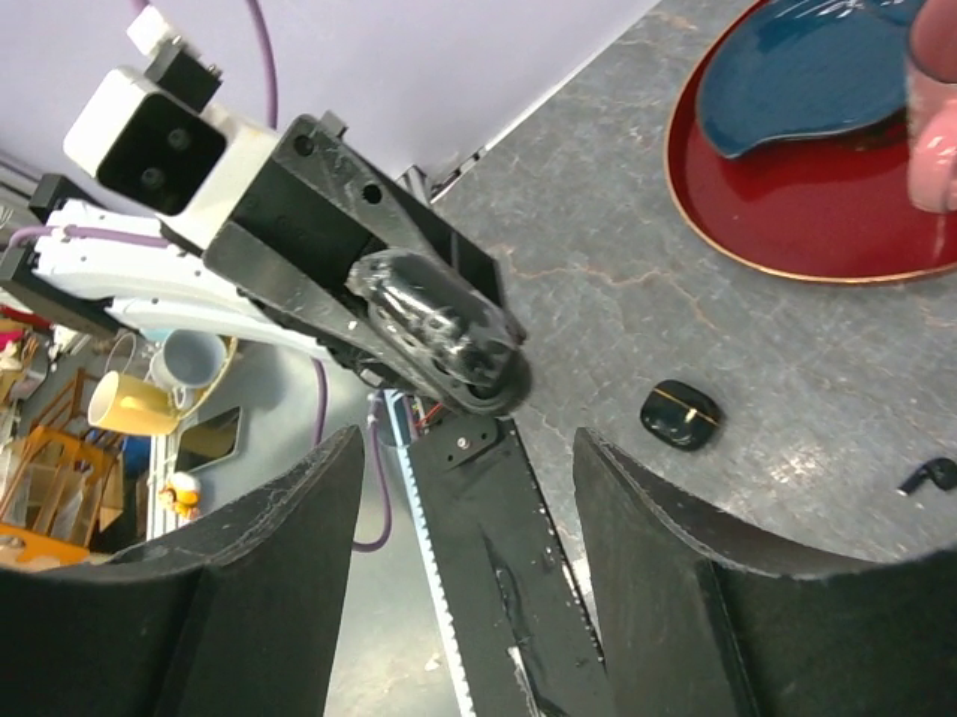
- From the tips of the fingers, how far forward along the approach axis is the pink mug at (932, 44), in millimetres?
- 237 mm.
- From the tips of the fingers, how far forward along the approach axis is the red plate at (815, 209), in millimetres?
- 276 mm.
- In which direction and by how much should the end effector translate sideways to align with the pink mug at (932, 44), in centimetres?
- 24.0 cm to the right.
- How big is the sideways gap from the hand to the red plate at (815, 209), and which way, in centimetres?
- 25.3 cm to the right.
